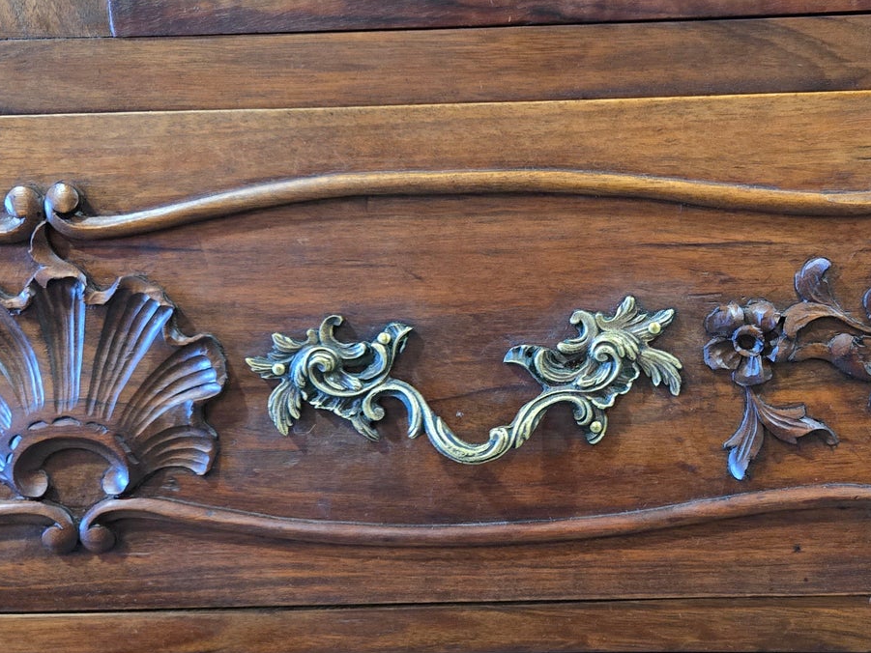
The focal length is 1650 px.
Operator: Measure the brass pull handle at (555, 372) for me, longest side. Tell me briefly.
Robot: Maybe 15.5 cm.
Operator: Estimate how far from the lens the brass pull handle at (555, 372) is. Answer in a sentence.
Robot: Its depth is about 62.5 cm.
